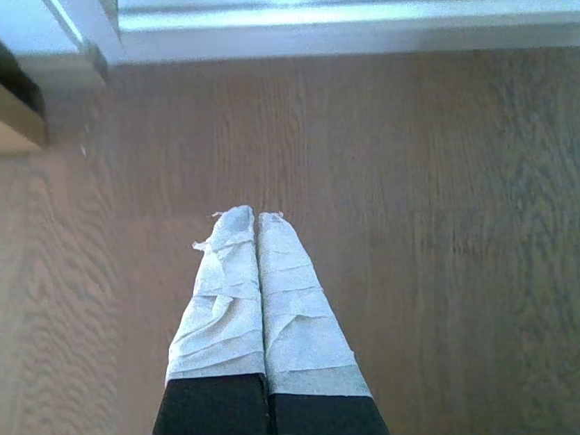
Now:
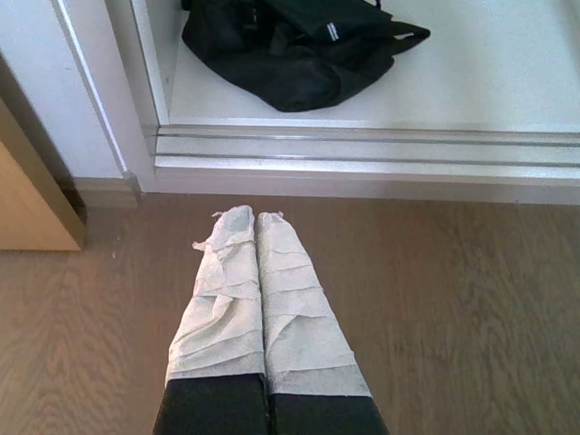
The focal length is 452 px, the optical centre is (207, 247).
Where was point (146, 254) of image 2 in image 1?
[123, 147]
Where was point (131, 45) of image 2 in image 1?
out of view
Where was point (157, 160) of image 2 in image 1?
[121, 21]
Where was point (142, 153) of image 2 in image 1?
[98, 15]
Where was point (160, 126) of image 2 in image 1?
out of view
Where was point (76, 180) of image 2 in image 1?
[19, 58]
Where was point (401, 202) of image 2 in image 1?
[442, 55]
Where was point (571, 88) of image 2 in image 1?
out of view
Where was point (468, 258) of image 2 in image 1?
[520, 127]
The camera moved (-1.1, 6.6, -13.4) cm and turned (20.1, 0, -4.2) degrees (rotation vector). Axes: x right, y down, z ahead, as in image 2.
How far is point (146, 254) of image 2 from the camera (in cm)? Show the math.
Same point in image 1: (123, 147)
Lens distortion: small
Corrected for the turn = (123, 147) rotated by (-20.1, 0, 4.2) degrees = (126, 302)
Parallax in y = 302 - 254 = 48 px
Pixels from centre = 302 - 247 = 55 px
Depth = (focal length * move down - pixels from centre * move ahead) / parallax = (452 * 6.6 - 55 * (-13.4)) / 48 = (2983.2 - (-737)) / 48 = 3720.2 / 48 = 77.5 cm
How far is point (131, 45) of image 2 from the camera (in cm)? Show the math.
Same point in image 1: out of view, so can't triangulate
Depth ~ 60.0 cm
